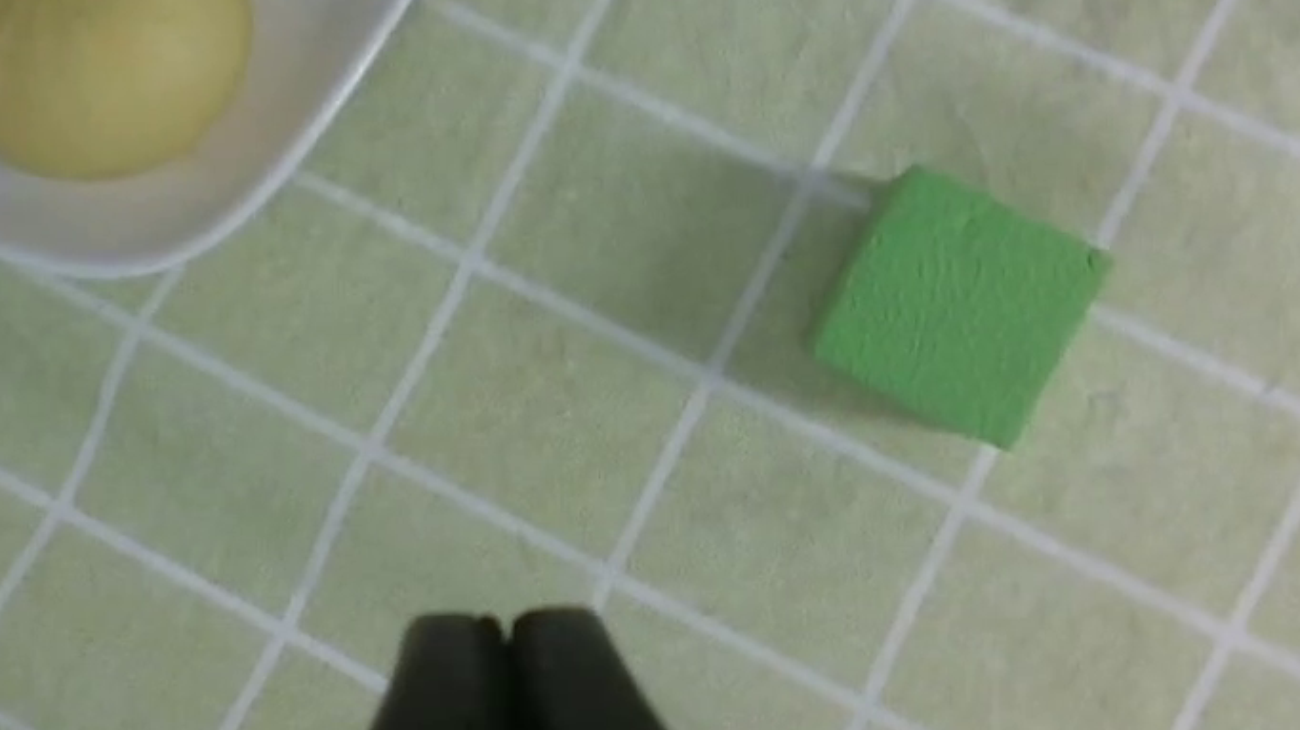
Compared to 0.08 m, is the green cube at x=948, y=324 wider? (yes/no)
no
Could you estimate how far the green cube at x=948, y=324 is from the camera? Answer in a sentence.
The green cube at x=948, y=324 sits about 0.272 m away.
